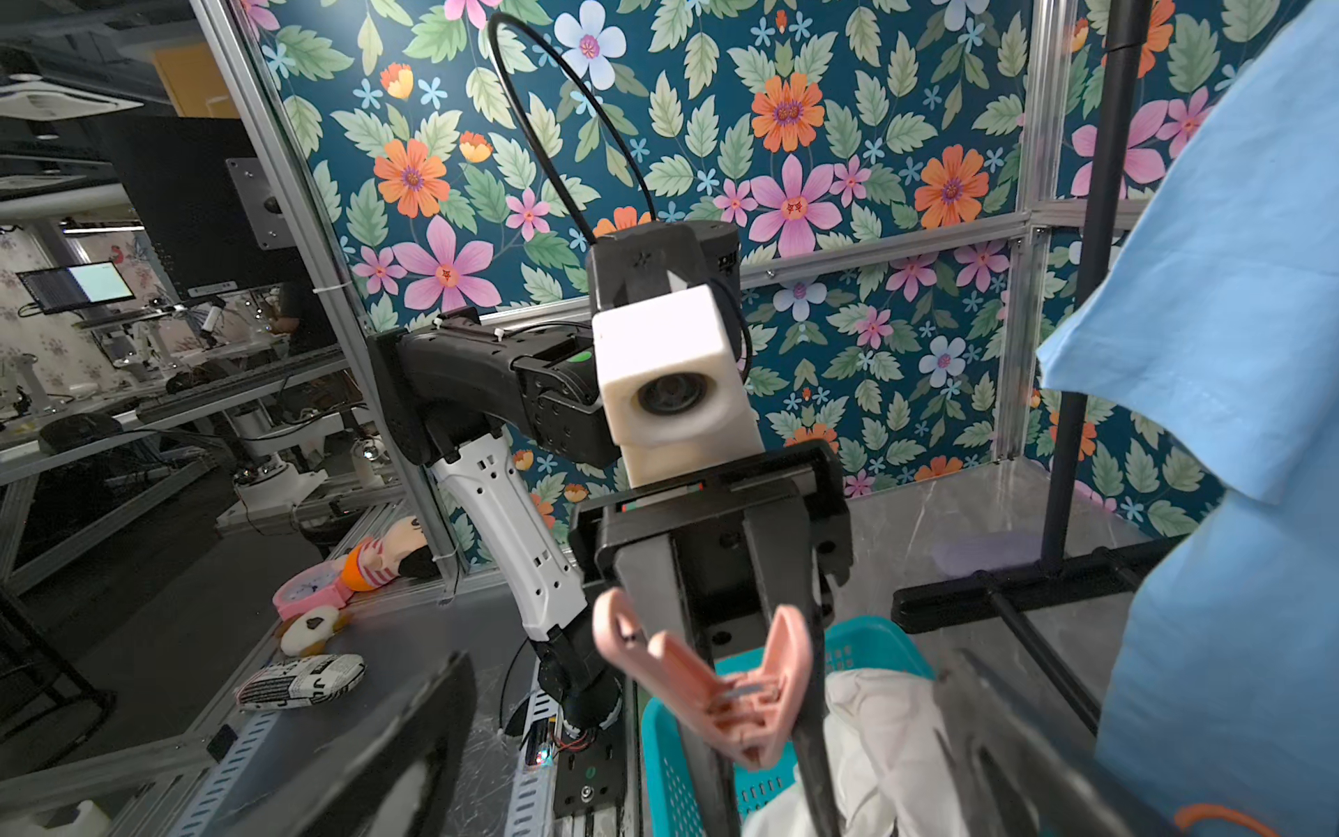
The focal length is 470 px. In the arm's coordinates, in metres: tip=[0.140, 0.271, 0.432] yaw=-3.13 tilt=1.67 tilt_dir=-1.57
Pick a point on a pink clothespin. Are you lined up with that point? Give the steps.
Pink clothespin: pixel (741, 710)
Spot straight below the gripper: (719, 810)
Gap right in the image ≈ 0.008 m
Gap up in the image ≈ 0.006 m
Image right, in the arm's axes = (cos(yaw), sin(yaw)) = (cos(-3.13), sin(-3.13)) = (-1.000, -0.012)
Image up, in the arm's axes = (-sin(yaw), cos(yaw)) = (0.012, -1.000)
Move = gap right · image right + gap up · image up = 0.008 · (-1.000, -0.012) + 0.006 · (0.012, -1.000) = (-0.008, -0.006) m
Target = tip + move = (0.140, 0.271) + (-0.008, -0.006) = (0.132, 0.265) m
Distance to move = √((-0.008)² + (-0.006)²) = 0.010 m
Lined up (within 0.02 m)? 0.010 < 0.02, so yes
